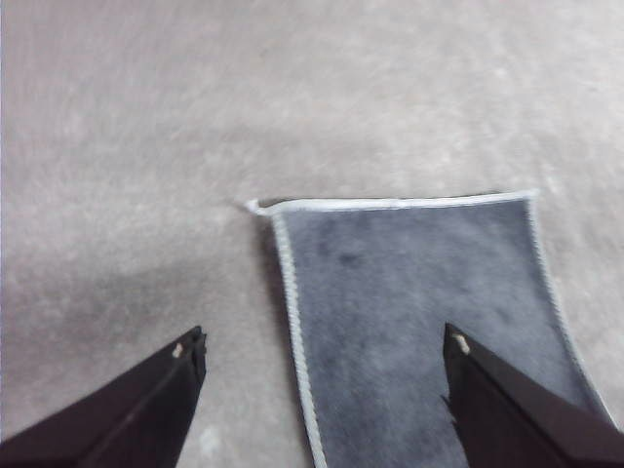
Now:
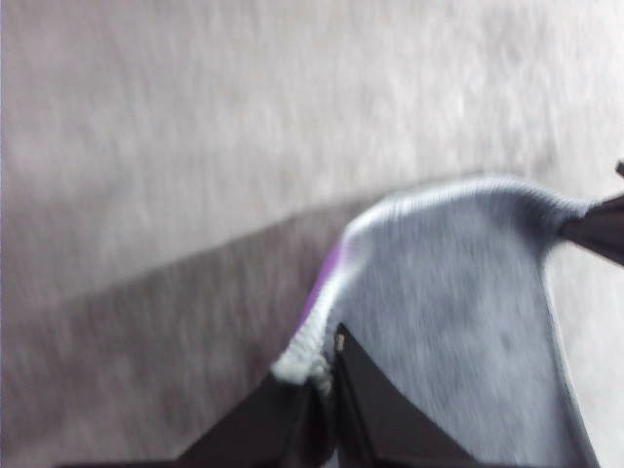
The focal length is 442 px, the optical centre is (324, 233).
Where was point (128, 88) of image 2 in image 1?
[248, 141]
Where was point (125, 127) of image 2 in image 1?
[246, 155]
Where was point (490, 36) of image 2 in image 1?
[473, 119]
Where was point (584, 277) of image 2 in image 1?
[600, 292]
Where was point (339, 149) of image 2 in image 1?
[354, 174]
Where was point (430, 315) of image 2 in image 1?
[424, 274]
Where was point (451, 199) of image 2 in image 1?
[440, 209]
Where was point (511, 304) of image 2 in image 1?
[503, 286]
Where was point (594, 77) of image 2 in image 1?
[597, 145]
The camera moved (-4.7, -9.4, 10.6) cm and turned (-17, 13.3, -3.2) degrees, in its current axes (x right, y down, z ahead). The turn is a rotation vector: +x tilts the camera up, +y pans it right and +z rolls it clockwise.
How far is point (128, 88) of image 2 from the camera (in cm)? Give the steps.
Match in image 1: (248, 141)
Lens distortion: small
With the camera's turn undone = (248, 141) rotated by (17, -13.3, 3.2) degrees = (129, -32)
Shift in y = -32 - 88 = -120 px
Pixels from centre = -32 - 233 = -265 px
Depth = (focal length * move down - pixels from centre * move ahead) / shift = (442 * (-9.4) - (-265) * 10.6) / (-120) = (-4154.8 - (-2809)) / (-120) = -1345.8 / (-120) = 11.2 cm
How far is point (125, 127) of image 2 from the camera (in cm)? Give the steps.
Match in image 1: (246, 155)
Lens distortion: small
With the camera's turn undone = (246, 155) rotated by (17, -13.3, 3.2) degrees = (127, -14)
Shift in y = -14 - 127 = -141 px
Pixels from centre = -14 - 233 = -247 px
Depth = (focal length * move down - pixels from centre * move ahead) / shift = (442 * (-9.4) - (-247) * 10.6) / (-141) = (-4154.8 - (-2618.2)) / (-141) = -1536.6 / (-141) = 10.9 cm
